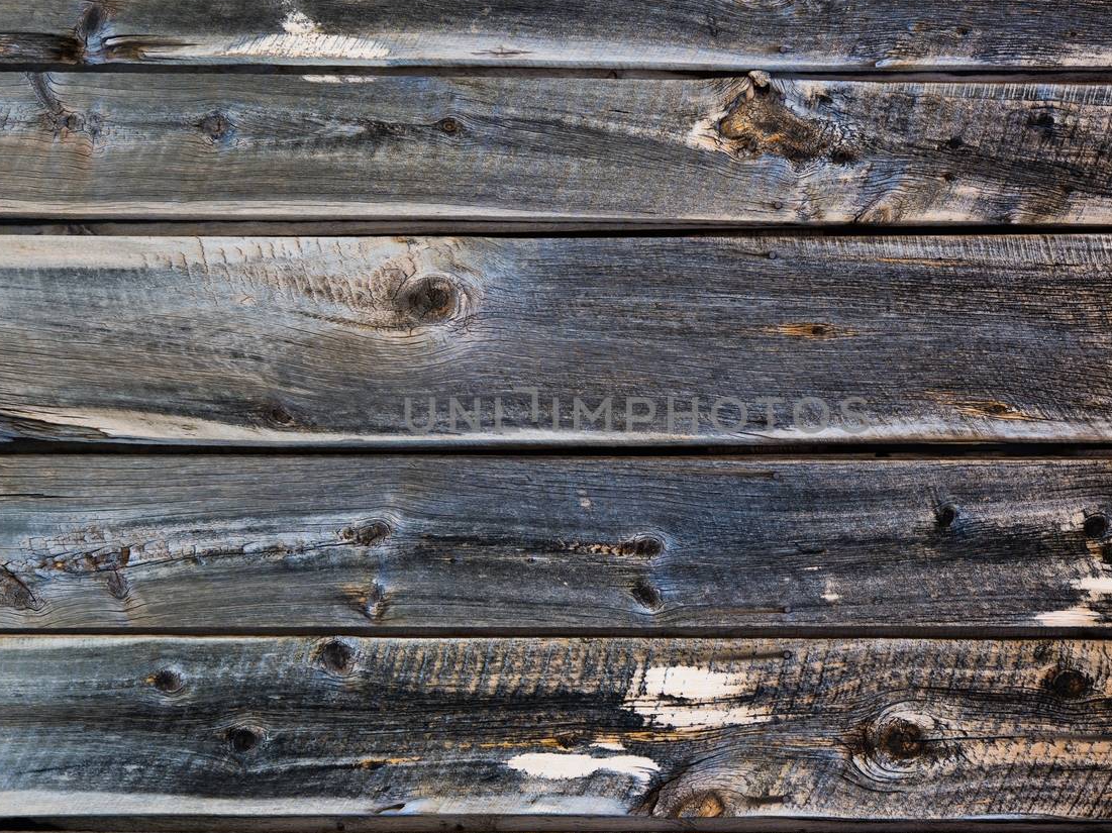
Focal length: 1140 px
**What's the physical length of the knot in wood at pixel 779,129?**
approx. 10.6cm

